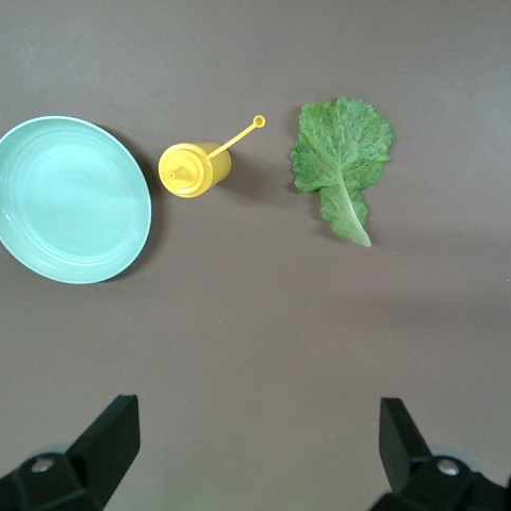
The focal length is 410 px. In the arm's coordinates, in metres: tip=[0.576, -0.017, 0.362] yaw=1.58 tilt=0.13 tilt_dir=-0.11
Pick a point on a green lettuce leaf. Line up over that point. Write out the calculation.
Green lettuce leaf: pixel (341, 154)
Where the gripper would land: (282, 235)
Error right in the picture ≈ 0.070 m
Error up in the picture ≈ 0.096 m
Picture right, in the arm's axes = (cos(yaw), sin(yaw)) = (cos(1.58), sin(1.58)) = (-0.009, 1.000)
Picture up, in the arm's axes = (-sin(yaw), cos(yaw)) = (-1.000, -0.009)
Move = error right × picture right + error up × picture up = 0.070 × (-0.009, 1.000) + 0.096 × (-1.000, -0.009) = (-0.097, 0.069) m
New position = tip + move = (0.576, -0.017) + (-0.097, 0.069) = (0.479, 0.052) m
Length of the move = √((-0.097)² + 0.069²) = 0.119 m
Already lined up (within 0.02 m)? 0.119 ≥ 0.02, so no
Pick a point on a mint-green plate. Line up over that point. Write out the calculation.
Mint-green plate: pixel (66, 194)
Where the gripper would land: (282, 235)
Error right in the picture ≈ -0.261 m
Error up in the picture ≈ 0.055 m
Picture right, in the arm's axes = (cos(yaw), sin(yaw)) = (cos(1.58), sin(1.58)) = (-0.009, 1.000)
Picture up, in the arm's axes = (-sin(yaw), cos(yaw)) = (-1.000, -0.009)
Move = error right × picture right + error up × picture up = -0.261 × (-0.009, 1.000) + 0.055 × (-1.000, -0.009) = (-0.053, -0.261) m
New position = tip + move = (0.576, -0.017) + (-0.053, -0.261) = (0.523, -0.278) m
Length of the move = √((-0.053)² + (-0.261)²) = 0.266 m
Already lined up (within 0.02 m)? 0.266 ≥ 0.02, so no
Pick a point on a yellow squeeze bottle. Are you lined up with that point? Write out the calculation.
Yellow squeeze bottle: pixel (192, 167)
Where the gripper would land: (282, 235)
Error right in the picture ≈ -0.070 m
Error up in the picture ≈ 0.088 m
Picture right, in the arm's axes = (cos(yaw), sin(yaw)) = (cos(1.58), sin(1.58)) = (-0.009, 1.000)
Picture up, in the arm's axes = (-sin(yaw), cos(yaw)) = (-1.000, -0.009)
Move = error right × picture right + error up × picture up = -0.070 × (-0.009, 1.000) + 0.088 × (-1.000, -0.009) = (-0.087, -0.071) m
New position = tip + move = (0.576, -0.017) + (-0.087, -0.071) = (0.489, -0.088) m
Length of the move = √((-0.087)² + (-0.071)²) = 0.112 m
Lined up (within 0.02 m)? 0.112 ≥ 0.02, so no
